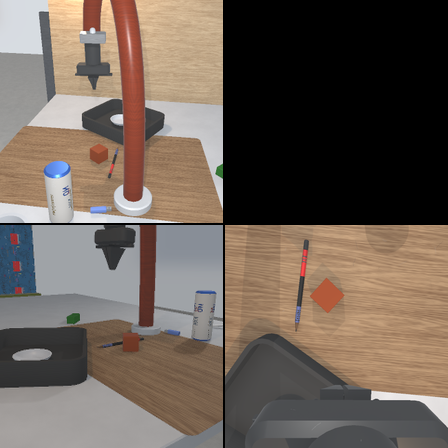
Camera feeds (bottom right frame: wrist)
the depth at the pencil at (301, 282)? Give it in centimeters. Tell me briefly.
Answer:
Looks like 31.8 centimeters.
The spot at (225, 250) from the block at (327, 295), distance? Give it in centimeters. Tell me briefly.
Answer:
Estimated: 18.4 centimeters.
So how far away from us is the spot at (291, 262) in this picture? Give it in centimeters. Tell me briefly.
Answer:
Maybe 31.9 centimeters.
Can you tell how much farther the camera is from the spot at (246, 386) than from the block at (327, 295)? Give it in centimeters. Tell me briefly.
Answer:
It's 6.4 centimeters deeper.
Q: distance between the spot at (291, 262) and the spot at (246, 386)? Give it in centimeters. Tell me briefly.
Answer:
It's about 23.6 centimeters.
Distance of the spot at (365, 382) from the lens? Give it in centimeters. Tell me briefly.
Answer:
That's 36.1 centimeters.
